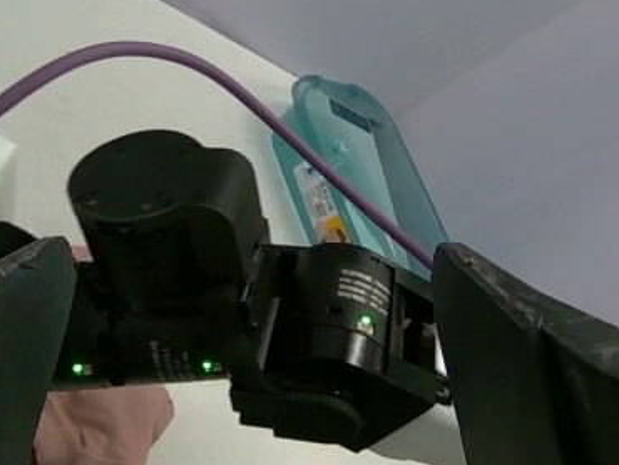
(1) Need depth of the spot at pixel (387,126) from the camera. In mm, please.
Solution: 1062 mm
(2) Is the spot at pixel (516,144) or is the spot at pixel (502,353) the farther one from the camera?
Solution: the spot at pixel (516,144)
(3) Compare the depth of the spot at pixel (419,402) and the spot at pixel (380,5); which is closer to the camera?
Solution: the spot at pixel (419,402)
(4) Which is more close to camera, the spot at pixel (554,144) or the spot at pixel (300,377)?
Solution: the spot at pixel (300,377)
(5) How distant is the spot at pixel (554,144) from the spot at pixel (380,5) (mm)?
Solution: 327 mm
